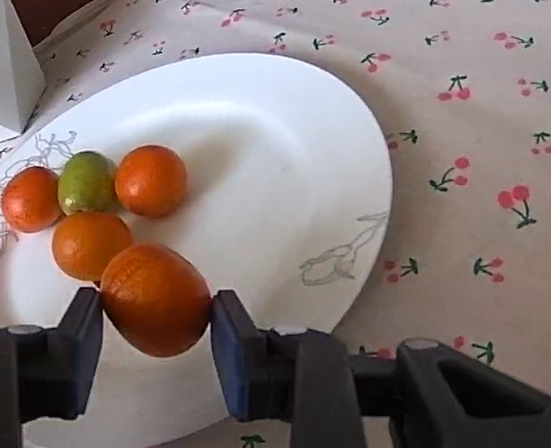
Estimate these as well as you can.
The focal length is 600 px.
- Is it the case that the spot at pixel column 227, row 174 lies farther from the camera than the spot at pixel column 462, row 299? (yes/no)
- yes
- i need the depth for the spot at pixel column 79, row 170
Roughly is fine. Answer in a sentence.
- From where the picture was taken, the spot at pixel column 79, row 170 is about 24 centimeters away.
- What depth would a depth sensor at the camera report for the spot at pixel column 508, row 390? Roughly is fine. Answer in a sentence.
- The spot at pixel column 508, row 390 has a depth from the camera of 8 centimeters.
- I'd like the distance from the camera to the spot at pixel column 251, row 18. Roughly is fine. Answer in a sentence.
- From the lens, the spot at pixel column 251, row 18 is about 34 centimeters away.
- The spot at pixel column 345, row 53 is less than 62 centimeters from camera, true? (yes/no)
- yes
- What is the depth value of the spot at pixel column 419, row 183? Roughly is fine. Answer in a sentence.
- From the viewpoint of this photo, the spot at pixel column 419, row 183 is 22 centimeters away.
